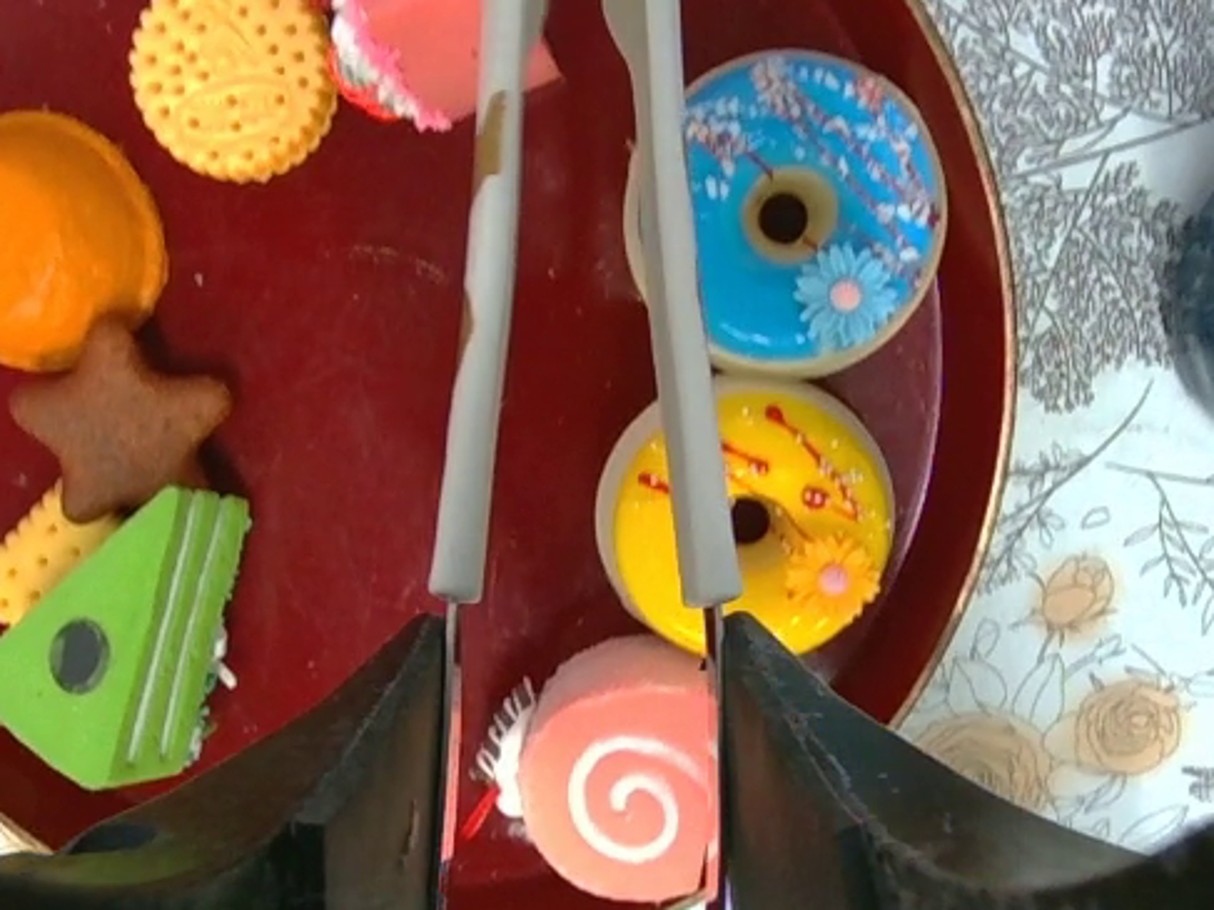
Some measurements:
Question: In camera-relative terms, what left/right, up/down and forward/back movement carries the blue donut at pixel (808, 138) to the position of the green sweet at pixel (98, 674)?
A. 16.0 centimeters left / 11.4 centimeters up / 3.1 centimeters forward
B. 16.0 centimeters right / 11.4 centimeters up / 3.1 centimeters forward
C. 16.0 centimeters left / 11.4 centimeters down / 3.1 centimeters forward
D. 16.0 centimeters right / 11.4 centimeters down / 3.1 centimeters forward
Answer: C.

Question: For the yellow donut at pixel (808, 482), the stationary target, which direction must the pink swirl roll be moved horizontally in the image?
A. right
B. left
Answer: A.

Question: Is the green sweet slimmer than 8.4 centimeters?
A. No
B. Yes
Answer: B.

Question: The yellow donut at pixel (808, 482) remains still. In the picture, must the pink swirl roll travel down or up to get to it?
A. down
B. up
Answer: B.

